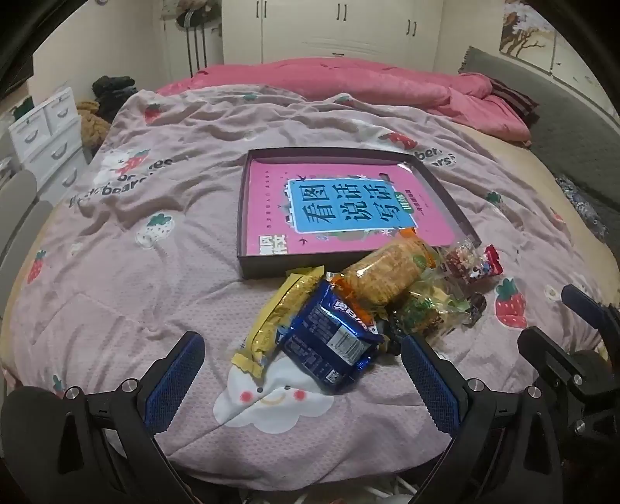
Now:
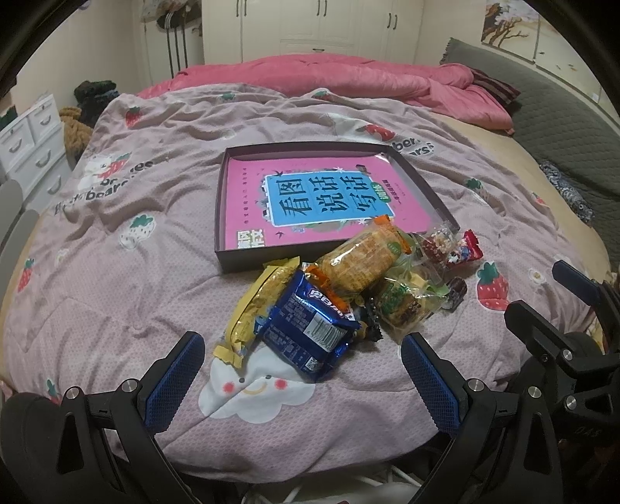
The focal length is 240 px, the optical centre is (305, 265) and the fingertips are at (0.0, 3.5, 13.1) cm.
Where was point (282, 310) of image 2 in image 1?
[305, 320]
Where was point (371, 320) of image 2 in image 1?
[394, 334]
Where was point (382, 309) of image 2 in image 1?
[404, 323]
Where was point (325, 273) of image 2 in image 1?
[351, 285]
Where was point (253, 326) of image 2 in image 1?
[274, 335]
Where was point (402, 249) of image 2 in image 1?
[427, 263]
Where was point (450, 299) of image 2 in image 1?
[470, 315]
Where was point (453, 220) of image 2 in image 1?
[475, 235]
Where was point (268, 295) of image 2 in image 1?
[291, 304]
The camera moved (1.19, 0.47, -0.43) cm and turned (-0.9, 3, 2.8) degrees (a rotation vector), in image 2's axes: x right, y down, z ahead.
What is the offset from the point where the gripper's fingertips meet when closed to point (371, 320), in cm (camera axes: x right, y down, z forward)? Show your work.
Match in image 1: (394, 334)
Lens distortion: too large to triangulate
Depth by eye ≈ 20.2 cm
Right of the camera ≈ 5.9 cm
Down from the camera ≈ 4.8 cm
From the fingertips = (right, down, depth) − fingertips = (5.9, 4.8, 20.2) − (0.0, 3.5, 13.1) = (5.9, 1.3, 7.1) cm
Between the fingers? no
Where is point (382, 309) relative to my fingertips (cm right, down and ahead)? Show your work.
Match in image 1: (404, 323)
Lens distortion: too large to triangulate
Depth by eye ≈ 21.3 cm
Right of the camera ≈ 7.2 cm
Down from the camera ≈ 4.1 cm
From the fingertips = (right, down, depth) − fingertips = (7.2, 4.1, 21.3) − (0.0, 3.5, 13.1) = (7.2, 0.6, 8.2) cm
Between the fingers? no
